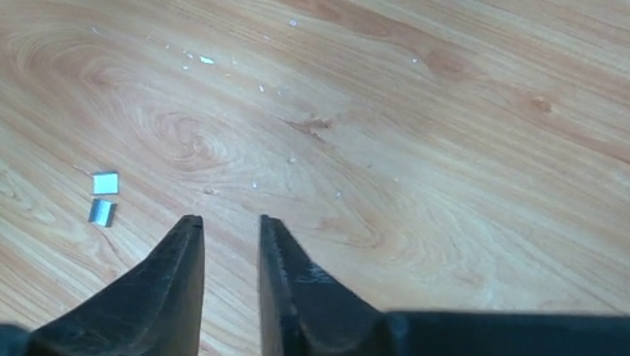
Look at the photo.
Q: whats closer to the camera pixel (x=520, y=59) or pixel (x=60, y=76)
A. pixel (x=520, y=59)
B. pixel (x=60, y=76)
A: A
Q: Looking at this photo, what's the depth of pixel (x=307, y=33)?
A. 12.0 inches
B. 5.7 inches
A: A
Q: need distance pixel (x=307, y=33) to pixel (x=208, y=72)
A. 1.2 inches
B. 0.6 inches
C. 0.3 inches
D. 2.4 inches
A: D
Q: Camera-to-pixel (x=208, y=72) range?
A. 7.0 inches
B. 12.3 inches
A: B
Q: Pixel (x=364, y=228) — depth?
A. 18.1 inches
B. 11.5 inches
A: B
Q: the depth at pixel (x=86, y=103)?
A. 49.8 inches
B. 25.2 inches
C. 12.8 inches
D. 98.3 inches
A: C
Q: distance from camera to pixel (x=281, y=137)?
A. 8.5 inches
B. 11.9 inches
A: B
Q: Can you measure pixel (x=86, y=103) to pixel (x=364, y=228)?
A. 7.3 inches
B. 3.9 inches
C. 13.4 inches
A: A
